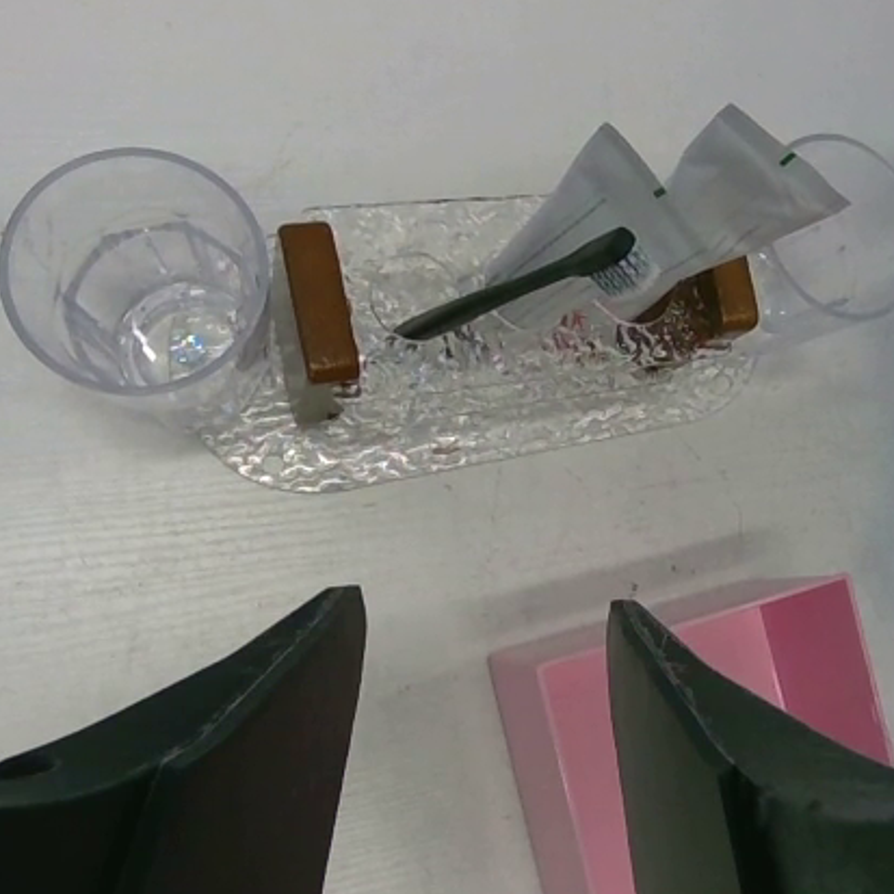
1. Find which of the cup @ (845, 269) and the toothbrush @ (609, 258) is closer to the robot's fingertips. Return JSON.
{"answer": "toothbrush"}
